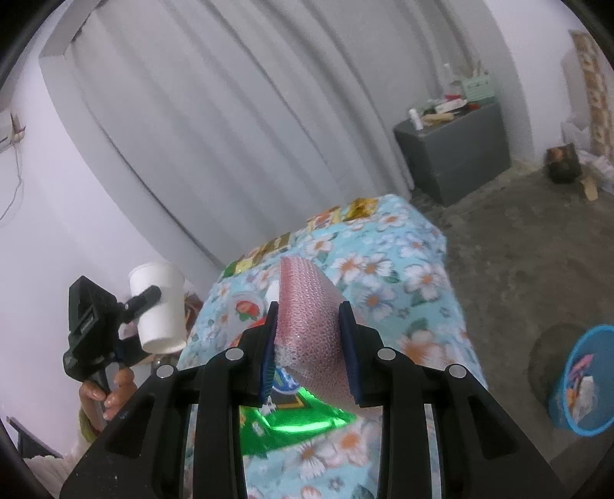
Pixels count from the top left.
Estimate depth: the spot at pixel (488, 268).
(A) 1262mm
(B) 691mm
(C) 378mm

B

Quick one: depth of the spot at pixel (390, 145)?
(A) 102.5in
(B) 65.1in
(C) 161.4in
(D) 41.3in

D

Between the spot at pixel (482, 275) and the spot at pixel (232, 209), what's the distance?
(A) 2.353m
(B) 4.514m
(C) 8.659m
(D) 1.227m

D

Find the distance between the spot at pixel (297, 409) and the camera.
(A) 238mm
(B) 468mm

A

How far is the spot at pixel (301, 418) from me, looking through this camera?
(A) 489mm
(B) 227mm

B

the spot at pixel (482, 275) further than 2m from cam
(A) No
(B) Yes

A

